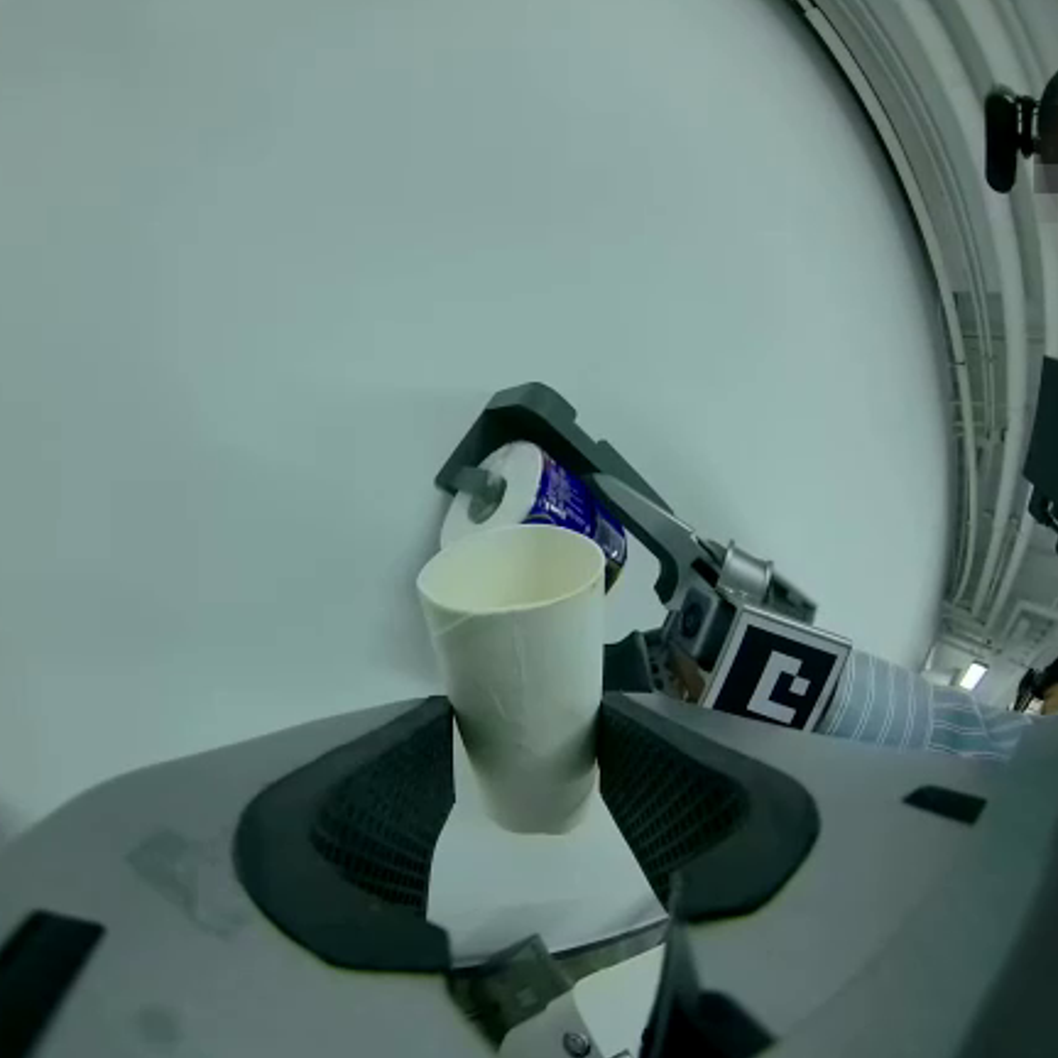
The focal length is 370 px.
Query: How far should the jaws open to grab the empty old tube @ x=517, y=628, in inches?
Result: My estimate is 1.7in.
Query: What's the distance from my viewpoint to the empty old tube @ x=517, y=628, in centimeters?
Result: Roughly 8.5cm from the viewpoint.
